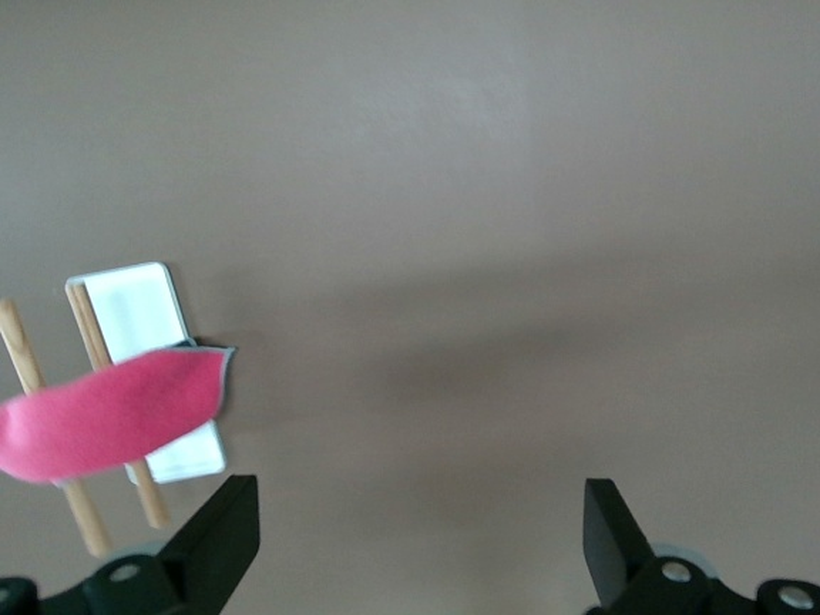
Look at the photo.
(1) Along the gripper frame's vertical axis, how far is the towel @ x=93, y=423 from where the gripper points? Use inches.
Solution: Shift 3.4 in down.
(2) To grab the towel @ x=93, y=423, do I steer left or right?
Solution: Left!
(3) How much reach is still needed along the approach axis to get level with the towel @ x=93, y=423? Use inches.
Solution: 11.5 in in the pointing direction.
